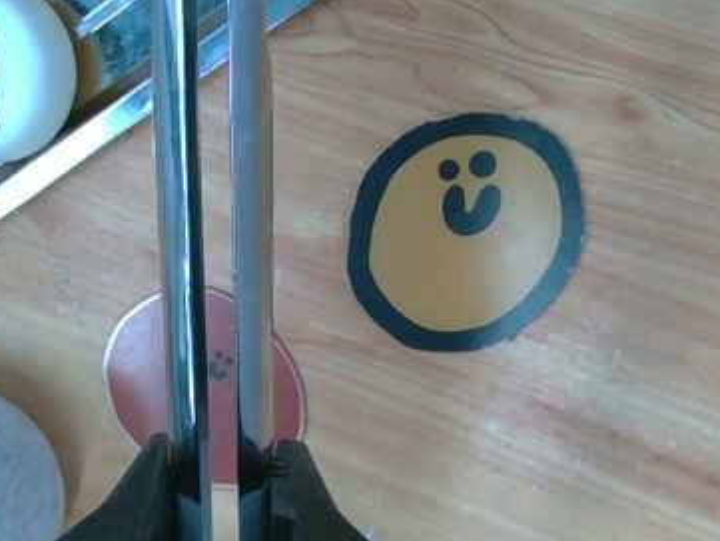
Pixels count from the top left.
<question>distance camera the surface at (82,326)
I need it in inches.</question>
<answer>roughly 13.8 inches</answer>
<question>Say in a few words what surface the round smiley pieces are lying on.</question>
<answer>On a wood-grain surface</answer>
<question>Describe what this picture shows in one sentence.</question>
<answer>A gripper with two shiny metal fingers is held over a wood-grain surface with a yellow smiley disc, a red disc with a small face, and parts of other objects at the left edge.</answer>
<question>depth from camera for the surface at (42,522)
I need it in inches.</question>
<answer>roughly 12.6 inches</answer>
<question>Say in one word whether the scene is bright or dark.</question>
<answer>Bright</answer>
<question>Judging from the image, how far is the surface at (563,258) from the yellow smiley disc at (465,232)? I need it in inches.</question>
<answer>roughly 1.4 inches</answer>
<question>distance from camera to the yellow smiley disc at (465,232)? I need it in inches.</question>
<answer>roughly 12.8 inches</answer>
